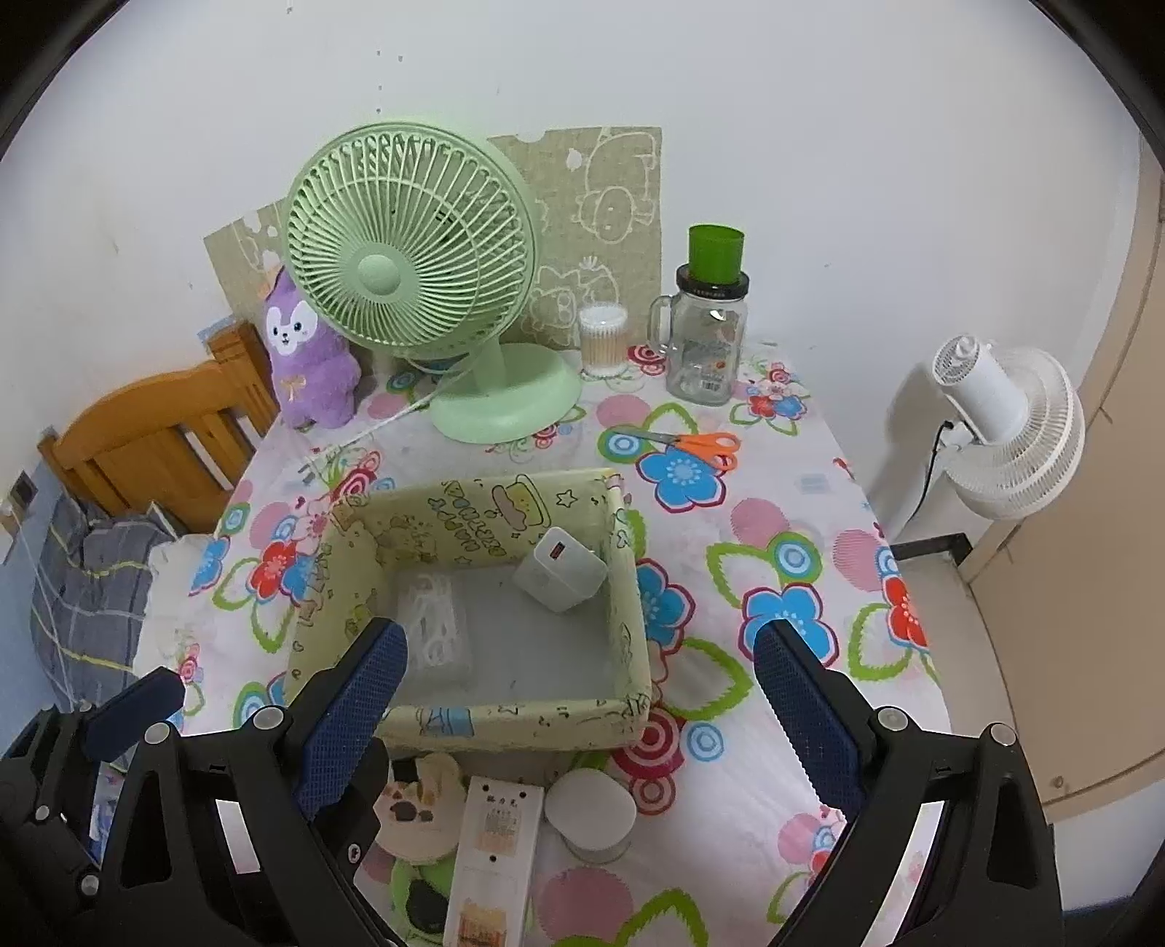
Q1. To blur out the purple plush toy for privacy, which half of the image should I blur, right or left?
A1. Left

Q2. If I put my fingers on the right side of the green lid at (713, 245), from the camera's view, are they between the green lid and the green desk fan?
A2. No

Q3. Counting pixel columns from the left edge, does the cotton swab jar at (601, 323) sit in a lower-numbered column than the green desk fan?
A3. No

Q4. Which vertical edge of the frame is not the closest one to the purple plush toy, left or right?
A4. Right

